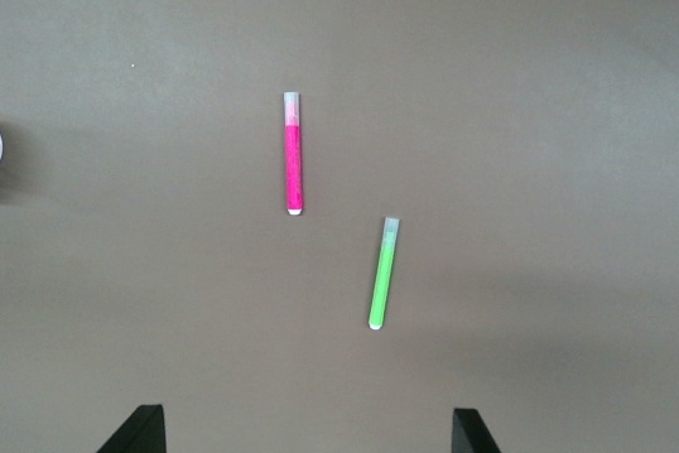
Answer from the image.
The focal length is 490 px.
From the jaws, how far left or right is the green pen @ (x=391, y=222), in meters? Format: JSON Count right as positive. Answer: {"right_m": 0.066}
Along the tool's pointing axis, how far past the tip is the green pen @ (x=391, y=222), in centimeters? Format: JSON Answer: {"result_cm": 39.7}
